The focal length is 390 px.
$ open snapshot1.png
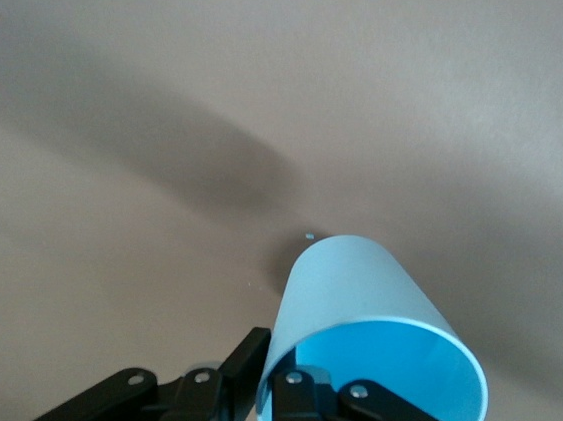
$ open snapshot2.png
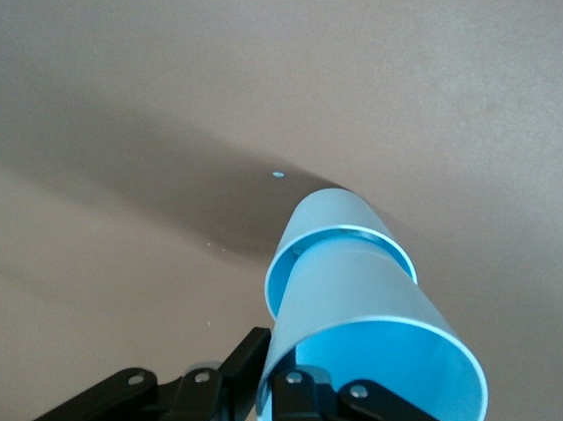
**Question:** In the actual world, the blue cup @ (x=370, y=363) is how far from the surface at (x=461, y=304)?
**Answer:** around 5.3 inches

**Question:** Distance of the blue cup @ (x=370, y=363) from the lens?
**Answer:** around 7.2 inches

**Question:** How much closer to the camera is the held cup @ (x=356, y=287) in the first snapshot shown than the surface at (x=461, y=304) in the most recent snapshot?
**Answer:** 5.7 inches

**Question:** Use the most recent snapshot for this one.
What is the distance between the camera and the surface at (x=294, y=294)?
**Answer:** around 6.3 inches

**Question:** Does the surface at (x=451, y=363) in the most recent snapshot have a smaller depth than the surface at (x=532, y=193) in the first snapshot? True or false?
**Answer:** true

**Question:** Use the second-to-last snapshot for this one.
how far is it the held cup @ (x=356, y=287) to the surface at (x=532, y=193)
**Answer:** around 9.7 inches

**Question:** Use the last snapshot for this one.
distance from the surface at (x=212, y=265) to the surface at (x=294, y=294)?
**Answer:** around 5.4 inches

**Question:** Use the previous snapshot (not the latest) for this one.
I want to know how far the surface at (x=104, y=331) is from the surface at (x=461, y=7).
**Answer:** around 16.1 inches

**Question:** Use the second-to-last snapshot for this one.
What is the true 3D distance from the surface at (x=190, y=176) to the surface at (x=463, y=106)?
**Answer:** around 8.5 inches

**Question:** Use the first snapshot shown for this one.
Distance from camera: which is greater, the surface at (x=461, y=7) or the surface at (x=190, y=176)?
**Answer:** the surface at (x=190, y=176)

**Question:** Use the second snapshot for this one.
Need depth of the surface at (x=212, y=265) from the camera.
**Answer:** around 11.2 inches

